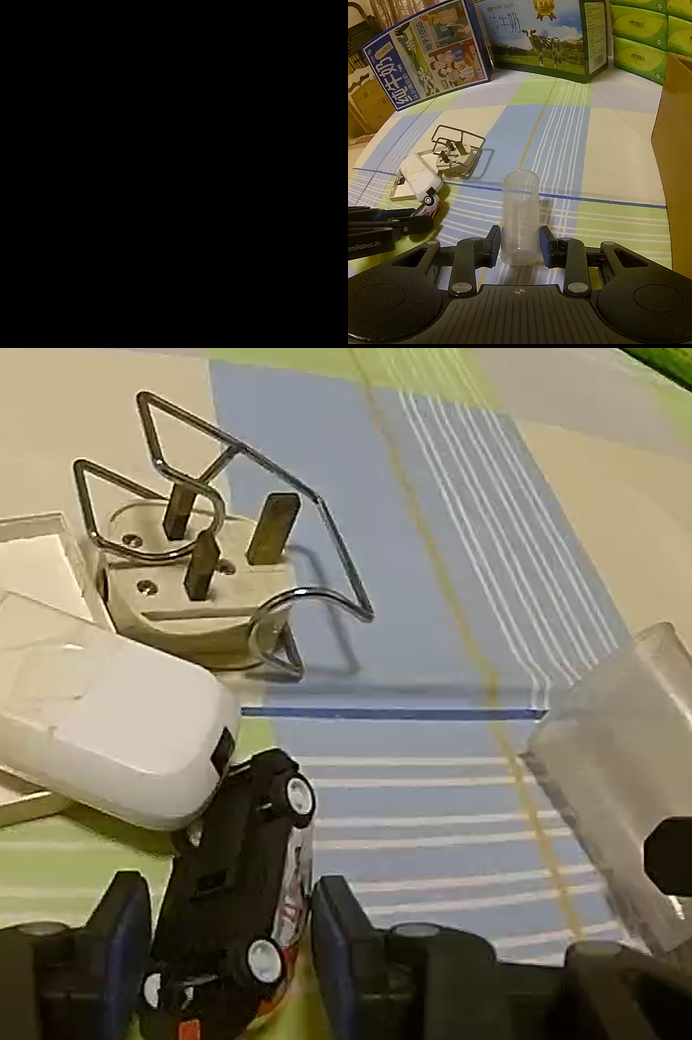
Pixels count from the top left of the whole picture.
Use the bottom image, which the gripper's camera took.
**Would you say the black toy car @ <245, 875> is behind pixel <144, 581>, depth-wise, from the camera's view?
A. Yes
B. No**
B

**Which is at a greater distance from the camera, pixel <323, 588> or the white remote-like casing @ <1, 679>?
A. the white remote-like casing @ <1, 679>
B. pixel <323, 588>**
B

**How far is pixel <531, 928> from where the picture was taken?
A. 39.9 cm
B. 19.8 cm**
B

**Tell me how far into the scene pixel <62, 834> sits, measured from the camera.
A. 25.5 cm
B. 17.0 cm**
B

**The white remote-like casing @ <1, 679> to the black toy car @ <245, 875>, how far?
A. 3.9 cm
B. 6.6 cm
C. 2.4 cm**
B

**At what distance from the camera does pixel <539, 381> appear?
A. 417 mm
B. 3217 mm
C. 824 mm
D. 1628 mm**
A

